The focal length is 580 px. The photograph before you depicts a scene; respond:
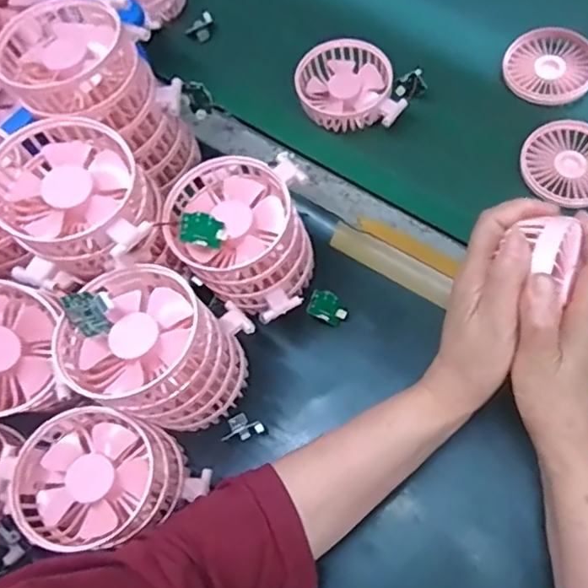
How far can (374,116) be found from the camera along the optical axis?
1.811ft

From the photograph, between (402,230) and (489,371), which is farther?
(402,230)

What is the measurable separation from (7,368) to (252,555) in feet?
0.708

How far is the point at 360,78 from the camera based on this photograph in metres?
0.572

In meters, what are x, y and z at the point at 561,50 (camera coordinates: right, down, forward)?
(0.268, -0.242, 0.555)

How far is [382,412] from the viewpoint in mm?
373

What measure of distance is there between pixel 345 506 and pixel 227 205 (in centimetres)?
23.0

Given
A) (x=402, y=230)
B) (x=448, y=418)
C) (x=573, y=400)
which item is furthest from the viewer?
(x=402, y=230)

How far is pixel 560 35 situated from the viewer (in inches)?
22.07

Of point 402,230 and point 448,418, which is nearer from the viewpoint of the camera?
point 448,418

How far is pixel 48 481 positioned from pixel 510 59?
54.8cm

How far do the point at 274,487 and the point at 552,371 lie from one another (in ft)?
0.623

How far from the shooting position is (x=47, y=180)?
41.8 cm

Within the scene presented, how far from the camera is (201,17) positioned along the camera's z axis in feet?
2.114

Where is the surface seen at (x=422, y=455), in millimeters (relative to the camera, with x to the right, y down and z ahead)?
(88, 110, 374)

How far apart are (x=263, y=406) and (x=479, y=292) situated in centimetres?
21.1

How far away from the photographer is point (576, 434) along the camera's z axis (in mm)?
318

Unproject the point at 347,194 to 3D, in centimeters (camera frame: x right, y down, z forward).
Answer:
(5.2, -8.9, 53.3)

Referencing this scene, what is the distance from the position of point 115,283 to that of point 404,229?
24.1 centimetres

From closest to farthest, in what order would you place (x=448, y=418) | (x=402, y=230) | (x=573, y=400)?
(x=573, y=400), (x=448, y=418), (x=402, y=230)

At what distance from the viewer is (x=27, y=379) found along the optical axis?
43.8 cm

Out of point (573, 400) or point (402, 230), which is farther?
point (402, 230)

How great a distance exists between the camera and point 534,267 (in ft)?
1.081
